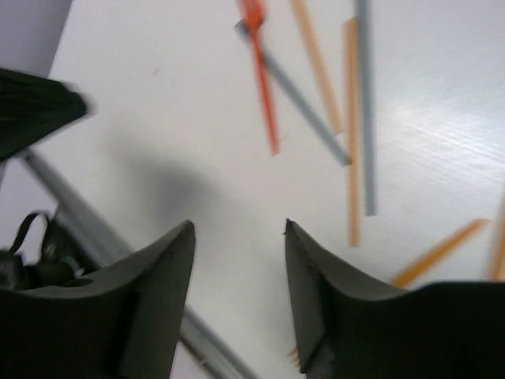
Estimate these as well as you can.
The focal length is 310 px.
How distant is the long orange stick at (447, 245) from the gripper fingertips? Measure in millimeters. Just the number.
160
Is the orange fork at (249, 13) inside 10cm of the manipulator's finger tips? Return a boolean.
False
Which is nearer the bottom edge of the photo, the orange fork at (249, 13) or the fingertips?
The fingertips
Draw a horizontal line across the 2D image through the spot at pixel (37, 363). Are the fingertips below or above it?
Above
